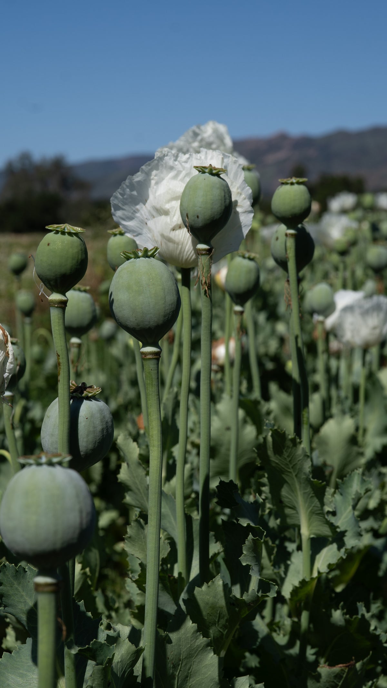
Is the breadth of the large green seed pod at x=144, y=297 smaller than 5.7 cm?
yes
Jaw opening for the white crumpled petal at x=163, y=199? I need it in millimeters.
approx. 105 mm
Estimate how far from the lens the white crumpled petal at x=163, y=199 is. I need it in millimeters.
approx. 682 mm
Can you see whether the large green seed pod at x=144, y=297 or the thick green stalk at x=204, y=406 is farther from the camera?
the thick green stalk
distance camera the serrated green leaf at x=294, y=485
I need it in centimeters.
approx. 79.0 cm
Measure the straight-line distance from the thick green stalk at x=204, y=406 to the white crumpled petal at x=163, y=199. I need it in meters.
approx. 0.158 m
